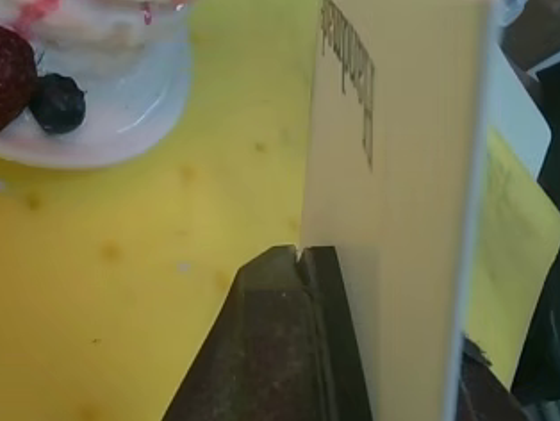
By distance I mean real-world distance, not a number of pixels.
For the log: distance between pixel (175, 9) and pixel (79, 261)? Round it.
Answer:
6 cm.
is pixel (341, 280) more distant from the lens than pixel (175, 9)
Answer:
No.
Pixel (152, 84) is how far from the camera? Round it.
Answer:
18 cm.
